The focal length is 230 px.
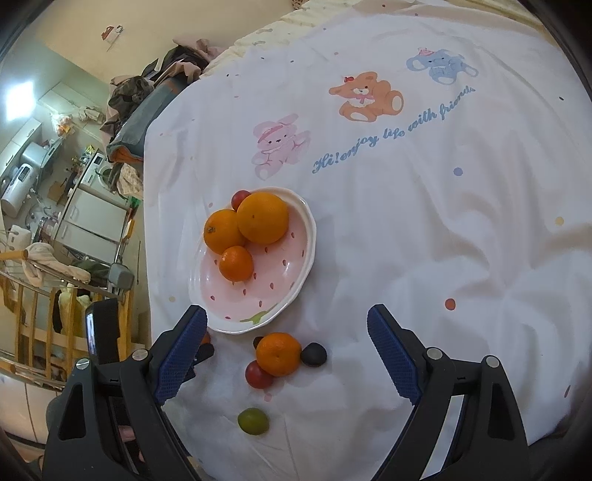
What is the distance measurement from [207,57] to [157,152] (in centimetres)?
93.6

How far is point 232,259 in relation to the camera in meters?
0.265

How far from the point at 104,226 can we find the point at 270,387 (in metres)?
2.702

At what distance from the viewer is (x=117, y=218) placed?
214.3 cm

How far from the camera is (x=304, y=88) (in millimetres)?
371

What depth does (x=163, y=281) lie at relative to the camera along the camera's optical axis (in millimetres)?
343

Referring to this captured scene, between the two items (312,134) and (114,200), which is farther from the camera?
(114,200)

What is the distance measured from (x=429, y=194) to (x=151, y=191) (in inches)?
21.59

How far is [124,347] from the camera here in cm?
107.9

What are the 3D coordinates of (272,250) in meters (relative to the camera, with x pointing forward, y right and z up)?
(0.288, -0.018, -0.005)

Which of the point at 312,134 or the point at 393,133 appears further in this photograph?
the point at 312,134

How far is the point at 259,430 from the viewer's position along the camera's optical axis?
17.4 cm

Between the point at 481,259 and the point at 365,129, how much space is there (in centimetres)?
21.5

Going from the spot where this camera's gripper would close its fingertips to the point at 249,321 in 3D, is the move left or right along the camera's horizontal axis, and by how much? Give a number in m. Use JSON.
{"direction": "left", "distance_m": 0.041}

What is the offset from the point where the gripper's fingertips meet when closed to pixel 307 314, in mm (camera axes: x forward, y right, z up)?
(94, 20, -33)

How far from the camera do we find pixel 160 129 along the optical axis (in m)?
0.498

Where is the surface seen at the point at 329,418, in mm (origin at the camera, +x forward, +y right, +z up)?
(159, 38, -154)

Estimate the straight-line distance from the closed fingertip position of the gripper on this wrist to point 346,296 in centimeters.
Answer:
9.4

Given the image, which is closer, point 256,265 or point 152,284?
point 256,265

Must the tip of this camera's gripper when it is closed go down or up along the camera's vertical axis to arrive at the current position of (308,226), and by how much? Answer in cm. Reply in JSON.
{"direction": "up", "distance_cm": 5.8}

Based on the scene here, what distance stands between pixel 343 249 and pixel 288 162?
0.168m

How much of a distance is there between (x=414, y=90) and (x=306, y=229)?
0.869 feet

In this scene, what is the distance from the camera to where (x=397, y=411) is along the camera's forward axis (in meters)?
0.132

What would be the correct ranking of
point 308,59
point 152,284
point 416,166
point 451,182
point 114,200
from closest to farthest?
point 451,182
point 416,166
point 152,284
point 308,59
point 114,200

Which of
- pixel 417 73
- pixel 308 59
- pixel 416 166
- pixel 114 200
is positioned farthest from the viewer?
pixel 114 200

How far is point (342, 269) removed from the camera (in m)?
0.217

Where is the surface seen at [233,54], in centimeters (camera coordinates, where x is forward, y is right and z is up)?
(65.3, -21.3, 76.5)
